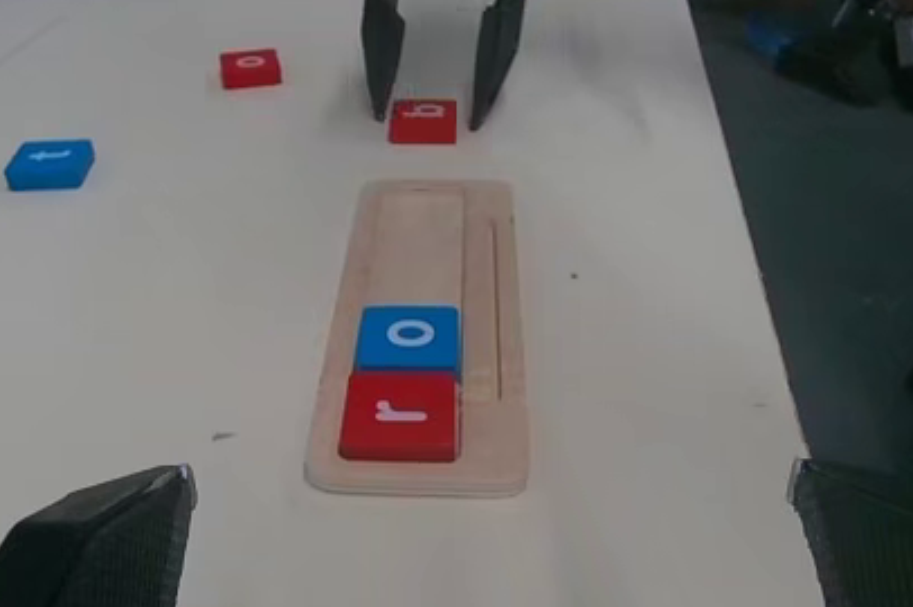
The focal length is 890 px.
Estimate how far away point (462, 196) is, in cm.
38.4
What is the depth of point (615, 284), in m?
0.329
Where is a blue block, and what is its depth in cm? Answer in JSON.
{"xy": [48, 165], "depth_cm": 39.3}
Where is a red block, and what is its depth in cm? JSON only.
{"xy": [403, 417], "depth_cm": 26.1}
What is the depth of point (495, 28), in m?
0.417
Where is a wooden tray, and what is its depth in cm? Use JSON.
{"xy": [432, 243], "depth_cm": 35.3}
